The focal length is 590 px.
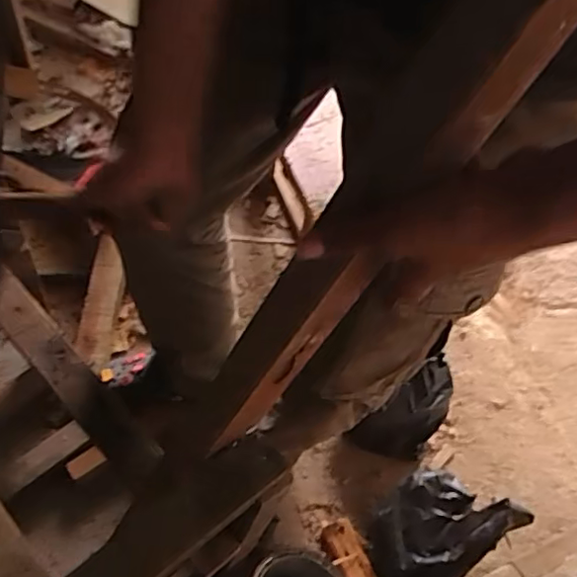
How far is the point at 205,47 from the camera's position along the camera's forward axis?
0.487m

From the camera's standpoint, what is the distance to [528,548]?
39.75 inches

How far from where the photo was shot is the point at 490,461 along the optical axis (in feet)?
3.696

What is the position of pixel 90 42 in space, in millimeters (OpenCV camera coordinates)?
(-528, -601, 1630)

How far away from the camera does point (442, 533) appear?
89.7 cm

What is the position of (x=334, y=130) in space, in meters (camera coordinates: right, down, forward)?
(0.072, -0.277, 1.248)

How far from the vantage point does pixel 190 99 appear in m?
0.495

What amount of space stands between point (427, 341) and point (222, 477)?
25.4 cm

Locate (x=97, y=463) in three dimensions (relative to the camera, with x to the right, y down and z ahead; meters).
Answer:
(-0.343, 0.315, 0.964)

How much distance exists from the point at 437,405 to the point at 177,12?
78.0cm

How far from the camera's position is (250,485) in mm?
498

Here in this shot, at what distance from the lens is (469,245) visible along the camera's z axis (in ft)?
1.090

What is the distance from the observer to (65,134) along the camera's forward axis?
1485 millimetres

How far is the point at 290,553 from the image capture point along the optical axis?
2.724 ft
